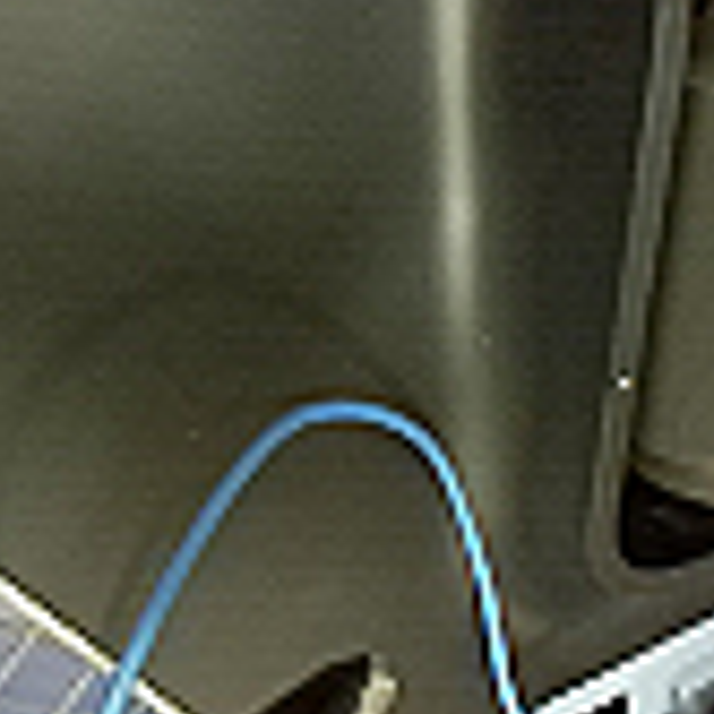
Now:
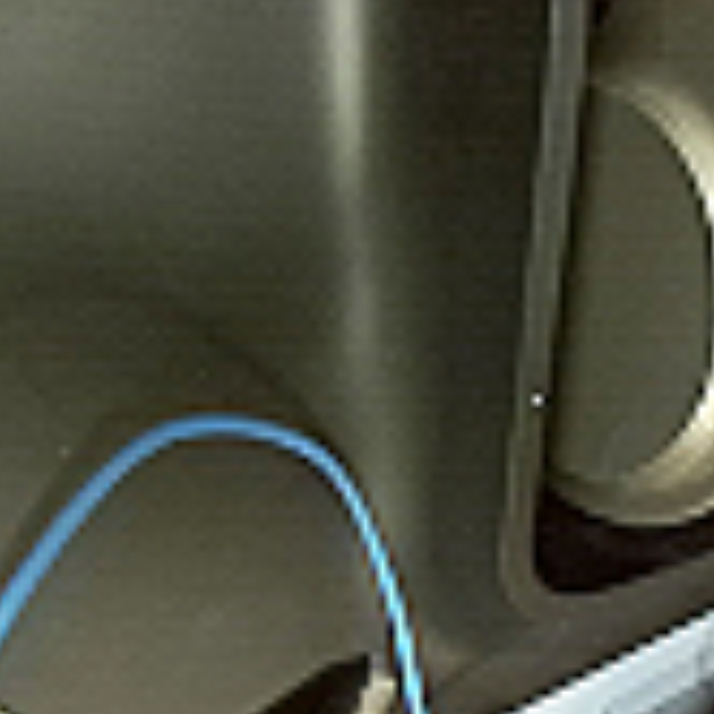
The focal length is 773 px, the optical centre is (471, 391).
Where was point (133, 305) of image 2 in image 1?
[257, 297]
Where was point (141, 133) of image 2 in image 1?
[267, 133]
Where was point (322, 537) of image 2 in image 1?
[420, 517]
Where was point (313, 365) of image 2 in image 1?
[415, 352]
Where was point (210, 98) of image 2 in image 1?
[328, 99]
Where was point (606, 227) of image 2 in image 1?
[703, 220]
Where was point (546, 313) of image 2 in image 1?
[641, 302]
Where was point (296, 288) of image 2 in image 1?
[401, 278]
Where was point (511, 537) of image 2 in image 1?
[599, 515]
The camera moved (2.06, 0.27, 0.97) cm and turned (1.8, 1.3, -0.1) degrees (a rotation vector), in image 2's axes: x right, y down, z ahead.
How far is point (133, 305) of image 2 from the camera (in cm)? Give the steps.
Same point in image 1: (257, 297)
Lens distortion: small
With the camera's turn undone = (257, 297) rotated by (-1.8, -1.3, 0.1) degrees = (239, 321)
Shift in x = 239 − 133 = 106 px
Pixels from centre = 239 − 471 = -232 px
Depth = (focal length × move right − pixels from centre × move ahead) / shift = (773 × 2.06 − (-232) × 0.97) / 106 = (1592.38 − (-225.04)) / 106 = 1817.42 / 106 = 17.1 cm
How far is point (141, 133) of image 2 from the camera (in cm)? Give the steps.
Same point in image 1: (267, 133)
Lens distortion: small
With the camera's turn undone = (267, 133) rotated by (-1.8, -1.3, 0.1) degrees = (251, 158)
Shift in x = 251 − 141 = 110 px
Pixels from centre = 251 − 471 = -220 px
Depth = (focal length × move right − pixels from centre × move ahead) / shift = (773 × 2.06 − (-220) × 0.97) / 110 = (1592.38 − (-213.4)) / 110 = 1805.78 / 110 = 16.4 cm
